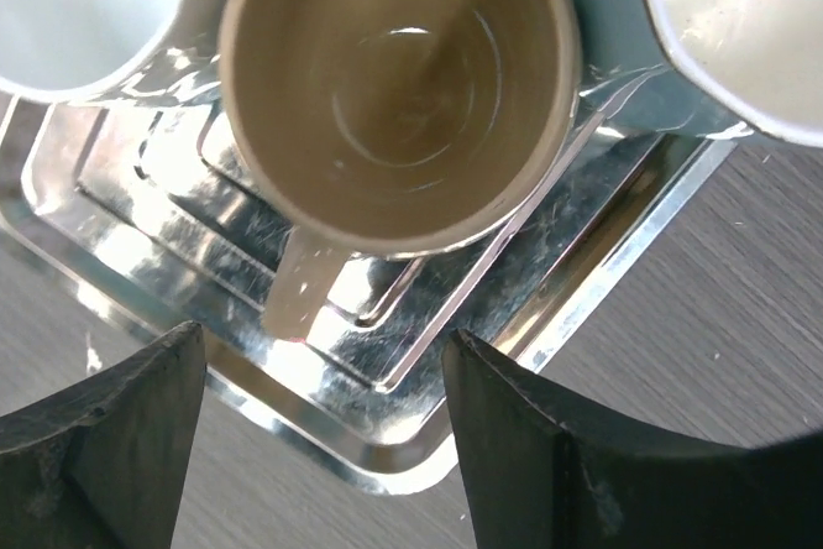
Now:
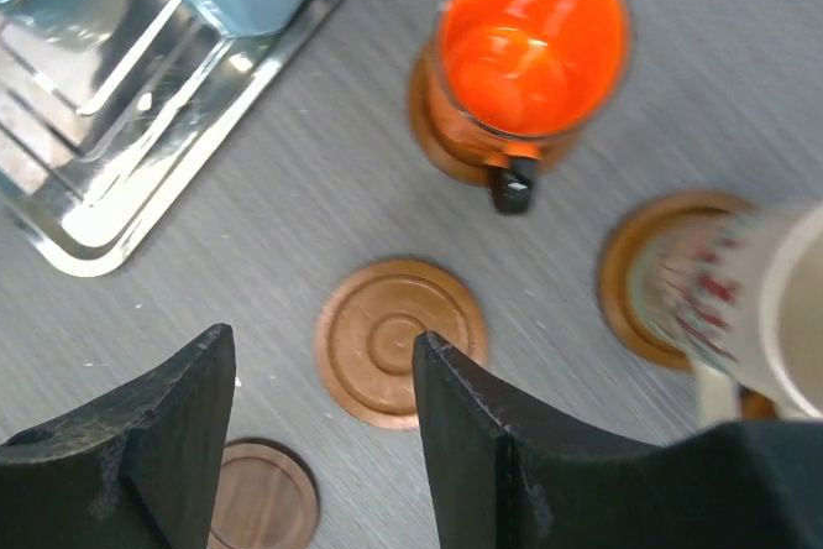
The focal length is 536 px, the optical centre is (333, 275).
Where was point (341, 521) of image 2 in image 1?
out of view
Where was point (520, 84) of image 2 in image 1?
out of view
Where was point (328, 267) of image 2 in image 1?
hidden
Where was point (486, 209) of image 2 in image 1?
out of view
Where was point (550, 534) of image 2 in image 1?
on the gripper
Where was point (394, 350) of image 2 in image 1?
out of view
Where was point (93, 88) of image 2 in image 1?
hidden
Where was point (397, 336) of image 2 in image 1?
out of view
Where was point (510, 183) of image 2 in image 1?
out of view
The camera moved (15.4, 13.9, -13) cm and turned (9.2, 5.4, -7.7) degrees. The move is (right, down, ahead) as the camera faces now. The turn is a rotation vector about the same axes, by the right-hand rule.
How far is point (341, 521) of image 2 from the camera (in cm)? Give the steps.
Match in image 1: out of view, so can't triangulate
Depth by eye ≈ 36.2 cm
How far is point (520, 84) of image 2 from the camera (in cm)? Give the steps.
Match in image 1: out of view, so can't triangulate
Depth by eye ≈ 31.7 cm
